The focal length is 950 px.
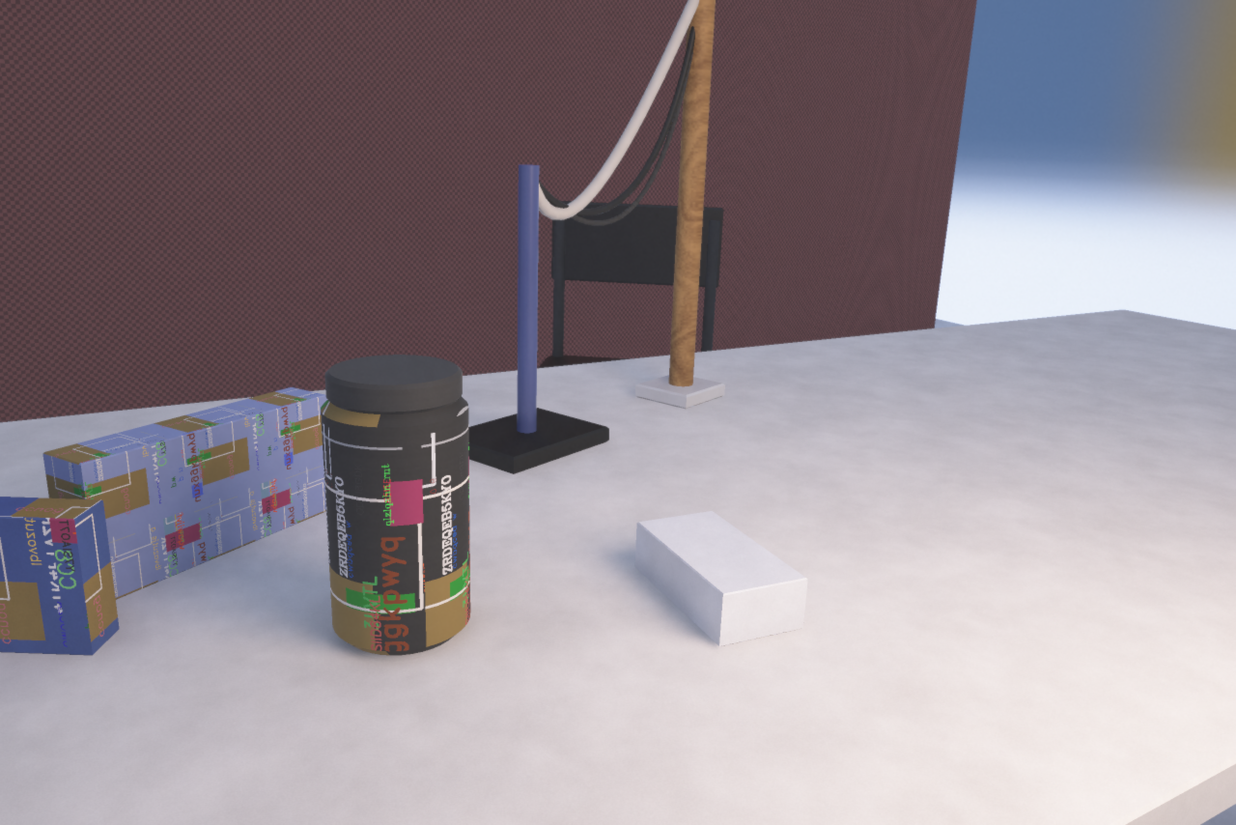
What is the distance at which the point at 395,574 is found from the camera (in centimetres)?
48.3

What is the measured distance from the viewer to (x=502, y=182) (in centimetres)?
336.8

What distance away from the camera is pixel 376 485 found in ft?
1.540

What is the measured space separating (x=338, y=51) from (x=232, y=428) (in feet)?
8.614

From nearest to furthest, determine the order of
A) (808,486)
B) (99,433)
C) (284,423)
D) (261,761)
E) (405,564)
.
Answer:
(261,761) < (405,564) < (284,423) < (808,486) < (99,433)

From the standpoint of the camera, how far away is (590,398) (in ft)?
3.293

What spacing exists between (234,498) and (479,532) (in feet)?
0.527

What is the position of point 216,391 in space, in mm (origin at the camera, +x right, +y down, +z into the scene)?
(-1230, -64, 2916)

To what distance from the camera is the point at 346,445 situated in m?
0.468

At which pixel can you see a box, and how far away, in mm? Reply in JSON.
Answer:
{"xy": [198, 482], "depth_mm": 585}

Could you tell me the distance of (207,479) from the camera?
590 mm

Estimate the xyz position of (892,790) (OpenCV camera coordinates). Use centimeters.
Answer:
(11.9, 16.4, 41.1)

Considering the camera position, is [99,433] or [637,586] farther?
[99,433]

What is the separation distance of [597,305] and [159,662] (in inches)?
131.17

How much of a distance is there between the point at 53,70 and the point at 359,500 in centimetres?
256.3

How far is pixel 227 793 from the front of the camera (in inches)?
15.55

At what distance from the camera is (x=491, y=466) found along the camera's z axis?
0.788 meters

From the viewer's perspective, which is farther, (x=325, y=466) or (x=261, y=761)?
(x=325, y=466)
